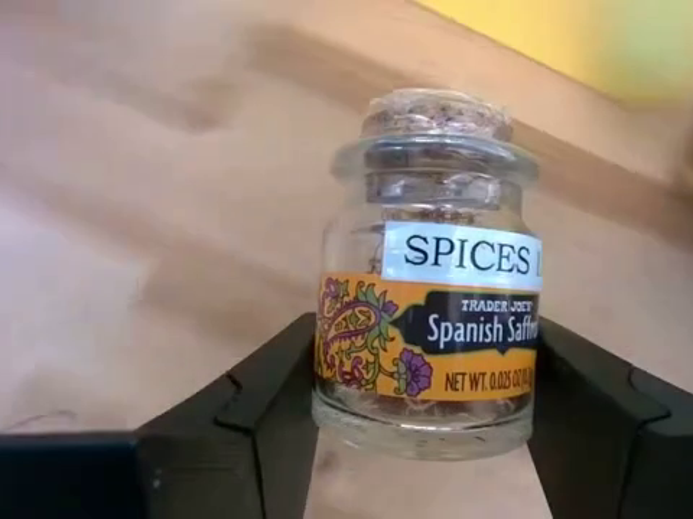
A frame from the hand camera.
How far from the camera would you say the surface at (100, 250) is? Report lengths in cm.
15.2 cm
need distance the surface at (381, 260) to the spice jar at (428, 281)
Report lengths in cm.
0.8 cm
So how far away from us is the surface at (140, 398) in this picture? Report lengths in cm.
14.8 cm
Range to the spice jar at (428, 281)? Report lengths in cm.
7.4 cm
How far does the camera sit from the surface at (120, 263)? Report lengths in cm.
15.1 cm
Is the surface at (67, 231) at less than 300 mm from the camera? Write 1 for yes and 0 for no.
1
